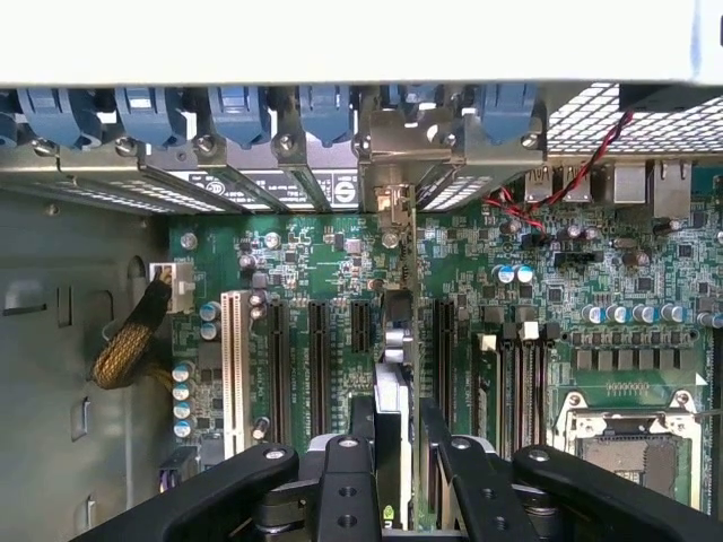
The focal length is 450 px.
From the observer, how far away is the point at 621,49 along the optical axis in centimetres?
6.9

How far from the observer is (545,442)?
0.223 metres

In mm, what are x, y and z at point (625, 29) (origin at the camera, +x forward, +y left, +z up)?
(69, -42, 39)

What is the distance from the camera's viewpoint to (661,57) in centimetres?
7.0

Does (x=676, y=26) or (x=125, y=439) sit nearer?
(x=676, y=26)

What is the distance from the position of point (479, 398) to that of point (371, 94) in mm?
168

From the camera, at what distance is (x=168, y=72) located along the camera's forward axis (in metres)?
0.068

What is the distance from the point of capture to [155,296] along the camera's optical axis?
17.2 centimetres

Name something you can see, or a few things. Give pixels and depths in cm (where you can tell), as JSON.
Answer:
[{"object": "blue retention clips", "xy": [328, 112], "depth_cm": 10.0}, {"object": "motherboard", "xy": [633, 293], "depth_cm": 22.3}, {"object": "gpu", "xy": [392, 383]}]

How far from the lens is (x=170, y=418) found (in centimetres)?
23.0

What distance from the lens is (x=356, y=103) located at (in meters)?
0.106

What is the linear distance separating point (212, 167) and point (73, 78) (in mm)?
47

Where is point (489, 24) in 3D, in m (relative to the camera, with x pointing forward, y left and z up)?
(0.069, -0.020, 0.039)

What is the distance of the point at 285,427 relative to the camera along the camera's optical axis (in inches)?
8.72

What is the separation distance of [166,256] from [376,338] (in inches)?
4.64

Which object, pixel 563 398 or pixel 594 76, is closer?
pixel 594 76

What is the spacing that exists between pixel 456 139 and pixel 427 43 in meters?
0.046

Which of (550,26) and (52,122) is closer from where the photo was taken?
(550,26)
